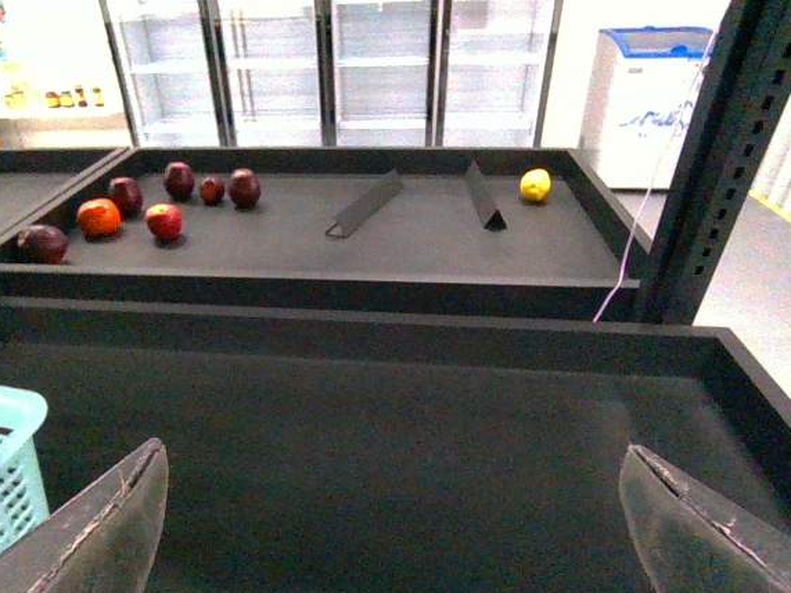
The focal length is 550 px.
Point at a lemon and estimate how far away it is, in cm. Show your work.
Location: (538, 184)
Opposite edges: (536, 168), (536, 204)
Size in pixels = 204 - 168 = 36 px
True size: about 8.1 cm
Depth = focal length * true size / size in pixels = 550 * 8.1 / 36 = 123.8 cm
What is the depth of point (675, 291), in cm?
72.3
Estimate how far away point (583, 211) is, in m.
1.23
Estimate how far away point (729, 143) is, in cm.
61.3
